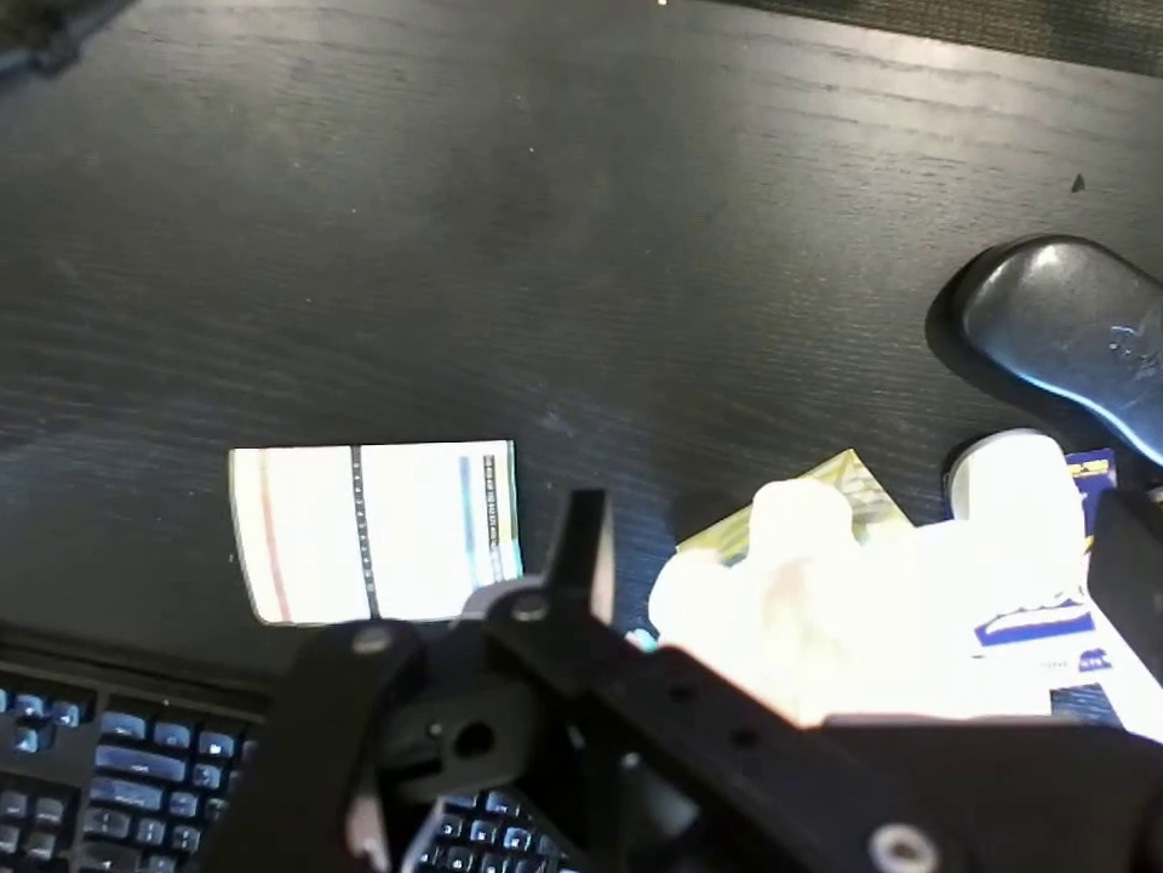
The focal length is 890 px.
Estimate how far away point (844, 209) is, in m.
0.453
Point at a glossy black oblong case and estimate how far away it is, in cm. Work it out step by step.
Pixel: (1107, 353)
Edge pixels: (1083, 405), (1158, 282)
Size in pixels = √((1158 − 1083)² + (405 − 282)²) = 144 px
Physical size ≈ 6.6 cm
Depth = focal length × physical size ÷ size in pixels = 890 × 6.6 ÷ 144 = 40.8 cm
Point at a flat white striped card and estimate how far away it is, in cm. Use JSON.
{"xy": [383, 535], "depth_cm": 47.9}
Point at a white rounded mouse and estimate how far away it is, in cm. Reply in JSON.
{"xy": [1013, 479], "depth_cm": 45.7}
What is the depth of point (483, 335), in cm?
46.4
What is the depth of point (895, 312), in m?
0.465
